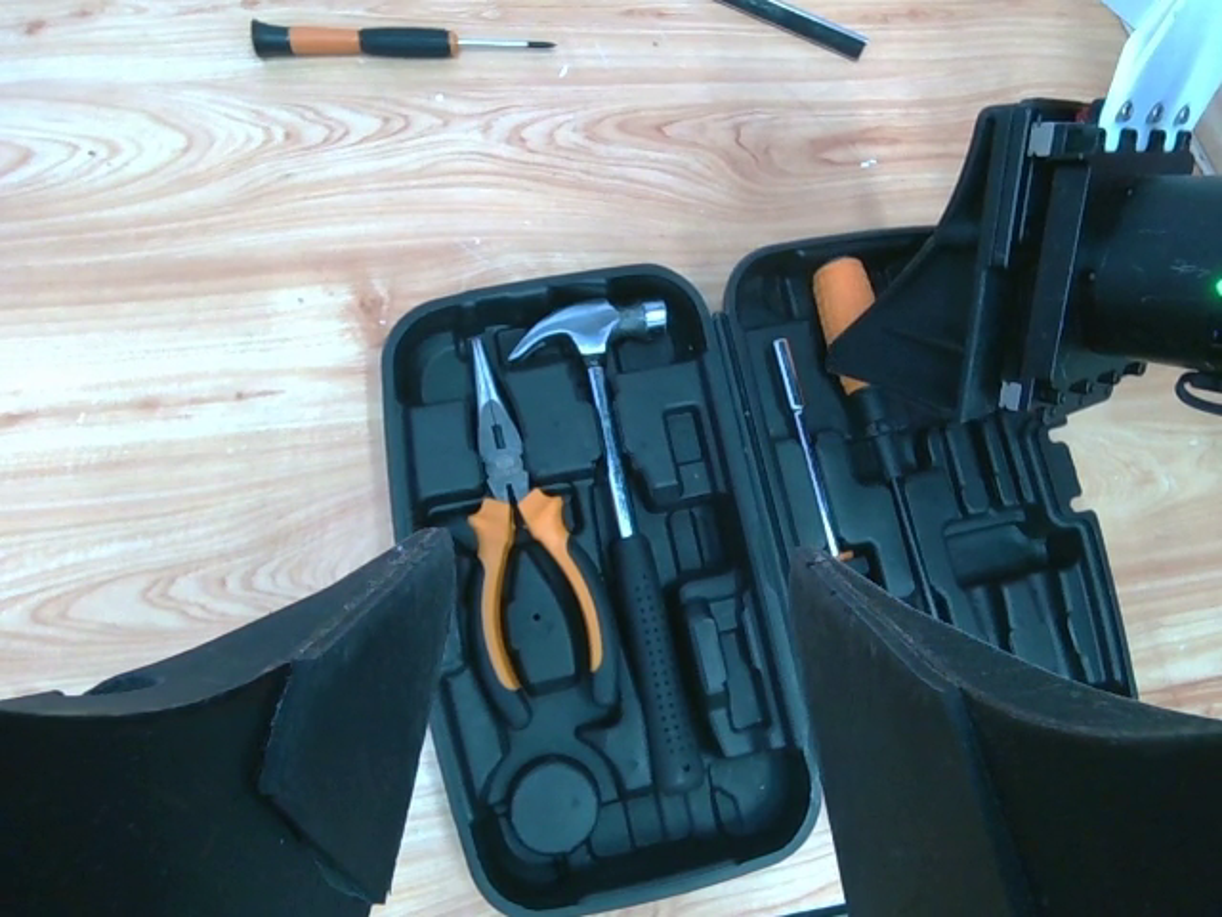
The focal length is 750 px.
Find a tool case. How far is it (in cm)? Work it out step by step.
Pixel: (569, 830)
Edges: (646, 265), (731, 875)
Size in pixels = sqrt((731 - 646)^2 + (875 - 265)^2) = 616 px
True size ≈ 25.3 cm
Distance from the camera = focal length * true size / size in pixels = 750 * 25.3 / 616 = 30.8 cm
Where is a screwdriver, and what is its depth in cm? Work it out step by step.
Pixel: (273, 39)
Edges: (252, 39), (552, 43)
Size in pixels = sqrt((552 - 252)^2 + (43 - 39)^2) = 300 px
True size ≈ 14.2 cm
Distance from the camera = focal length * true size / size in pixels = 750 * 14.2 / 300 = 35.5 cm
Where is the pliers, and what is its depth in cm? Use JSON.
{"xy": [499, 440], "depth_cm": 31.7}
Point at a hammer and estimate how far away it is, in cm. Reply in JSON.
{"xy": [592, 323], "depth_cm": 33.0}
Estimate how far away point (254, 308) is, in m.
0.336
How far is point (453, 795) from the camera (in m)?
0.281
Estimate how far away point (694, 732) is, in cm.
31.0
